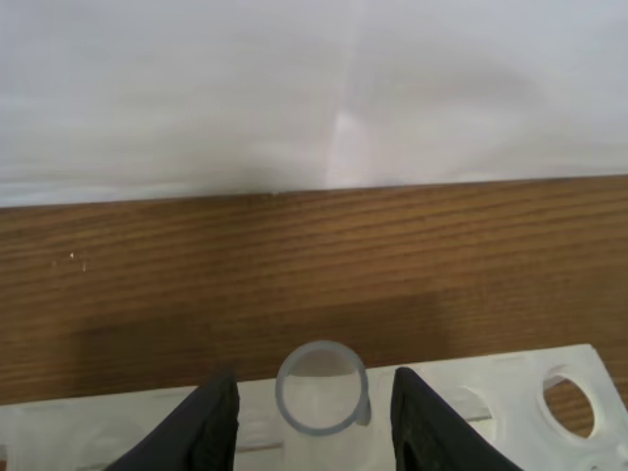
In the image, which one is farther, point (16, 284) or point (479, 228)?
point (479, 228)

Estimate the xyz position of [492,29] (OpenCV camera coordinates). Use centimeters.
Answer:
(8.6, -9.9, 20.3)

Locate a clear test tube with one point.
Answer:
[321,390]

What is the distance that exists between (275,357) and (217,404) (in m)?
0.129

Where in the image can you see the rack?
(517, 391)

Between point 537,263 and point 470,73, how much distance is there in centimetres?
12.0

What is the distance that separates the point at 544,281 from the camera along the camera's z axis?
248mm

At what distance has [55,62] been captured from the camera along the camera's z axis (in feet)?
0.617

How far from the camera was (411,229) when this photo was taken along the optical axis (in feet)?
0.866

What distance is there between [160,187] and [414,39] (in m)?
0.166

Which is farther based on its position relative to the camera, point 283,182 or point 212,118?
point 283,182

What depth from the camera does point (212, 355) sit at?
0.210m

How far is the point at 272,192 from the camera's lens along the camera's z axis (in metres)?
0.275

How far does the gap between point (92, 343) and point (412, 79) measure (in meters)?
0.211

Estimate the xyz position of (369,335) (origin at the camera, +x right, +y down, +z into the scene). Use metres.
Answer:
(0.029, 0.052, 0.221)

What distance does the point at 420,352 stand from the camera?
8.59 inches

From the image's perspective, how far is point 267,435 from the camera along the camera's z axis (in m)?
0.187

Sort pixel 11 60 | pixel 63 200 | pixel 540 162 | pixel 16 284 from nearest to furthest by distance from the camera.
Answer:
pixel 11 60, pixel 16 284, pixel 63 200, pixel 540 162

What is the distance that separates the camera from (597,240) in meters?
0.270
